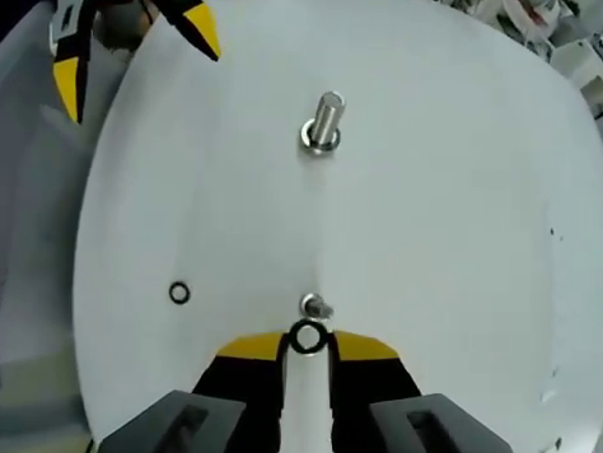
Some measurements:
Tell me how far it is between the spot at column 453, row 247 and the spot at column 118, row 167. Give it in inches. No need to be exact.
roughly 13 in

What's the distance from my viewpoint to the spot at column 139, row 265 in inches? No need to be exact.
roughly 8 in

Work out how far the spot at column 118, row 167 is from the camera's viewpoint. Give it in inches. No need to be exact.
roughly 9 in

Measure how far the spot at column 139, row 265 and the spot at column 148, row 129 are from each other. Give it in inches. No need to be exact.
roughly 5 in

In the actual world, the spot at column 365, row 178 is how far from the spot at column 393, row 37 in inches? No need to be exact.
roughly 9 in

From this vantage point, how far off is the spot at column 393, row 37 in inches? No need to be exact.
roughly 12 in

